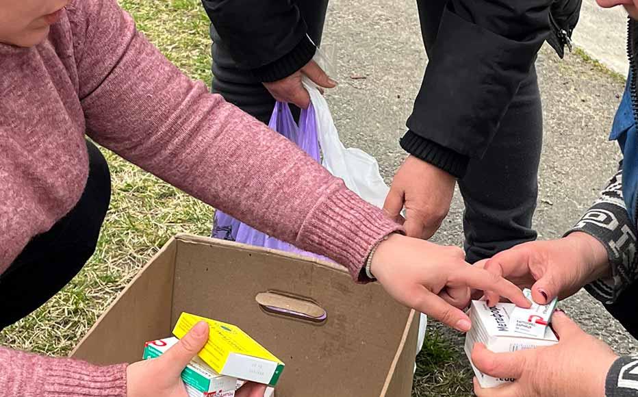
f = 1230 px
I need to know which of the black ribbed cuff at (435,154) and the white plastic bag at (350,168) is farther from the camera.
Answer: The white plastic bag sits farther back.
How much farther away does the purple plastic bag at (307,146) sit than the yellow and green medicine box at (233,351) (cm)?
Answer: 47 centimeters farther.
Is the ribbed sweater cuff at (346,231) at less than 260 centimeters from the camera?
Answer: yes
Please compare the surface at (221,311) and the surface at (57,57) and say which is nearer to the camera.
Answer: The nearer one is the surface at (57,57).
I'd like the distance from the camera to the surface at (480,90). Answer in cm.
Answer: Roughly 148 centimeters from the viewpoint.
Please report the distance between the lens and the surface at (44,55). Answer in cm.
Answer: 133 centimeters from the camera.
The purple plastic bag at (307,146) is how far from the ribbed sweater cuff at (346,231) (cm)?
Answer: Somewhere around 37 centimeters.
